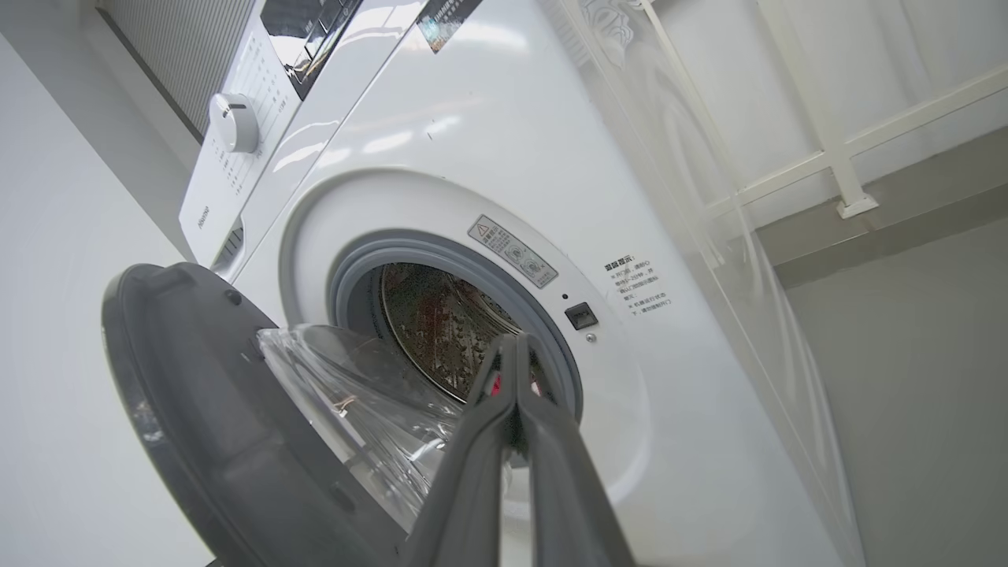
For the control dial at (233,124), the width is 46 mm.
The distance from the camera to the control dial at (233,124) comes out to 348 mm.
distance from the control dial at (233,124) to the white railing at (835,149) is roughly 1079 mm
